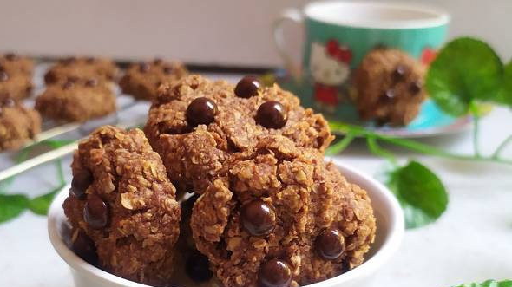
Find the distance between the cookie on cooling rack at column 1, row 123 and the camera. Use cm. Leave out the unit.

47.3

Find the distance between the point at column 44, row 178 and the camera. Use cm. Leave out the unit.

50.0

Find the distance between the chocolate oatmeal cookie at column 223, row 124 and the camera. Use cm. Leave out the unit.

30.7

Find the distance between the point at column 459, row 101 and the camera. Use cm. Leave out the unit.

46.3

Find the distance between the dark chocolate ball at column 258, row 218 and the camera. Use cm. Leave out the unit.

27.5

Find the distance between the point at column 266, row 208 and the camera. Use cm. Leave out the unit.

27.6

